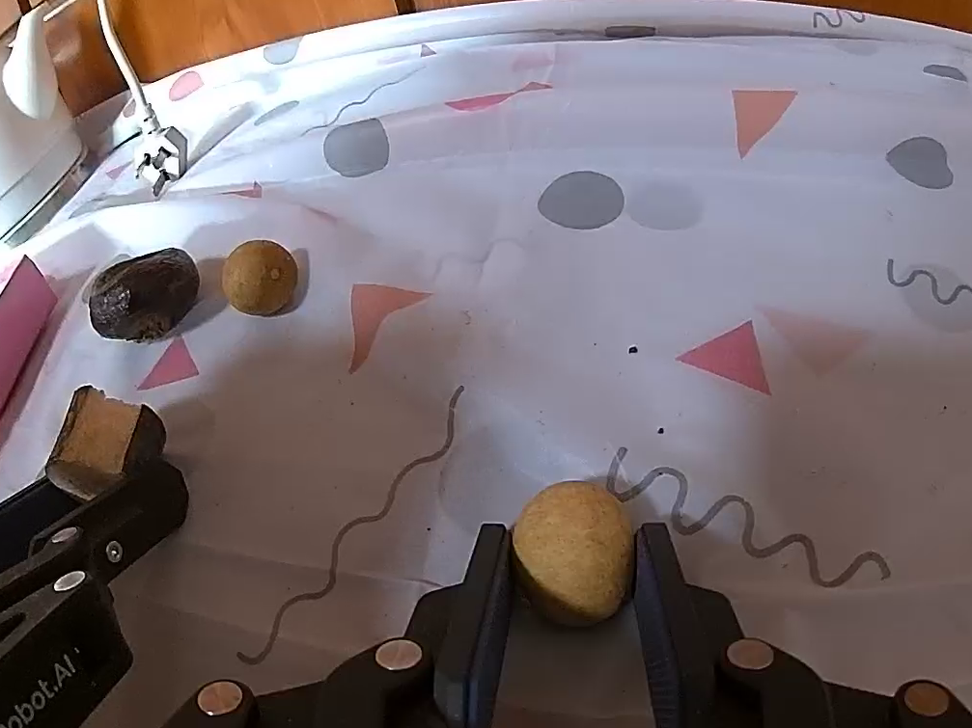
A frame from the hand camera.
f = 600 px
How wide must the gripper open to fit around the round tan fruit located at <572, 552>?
About 2.3 centimetres across.
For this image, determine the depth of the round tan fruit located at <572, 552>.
The camera is 10.7 centimetres from the round tan fruit located at <572, 552>.
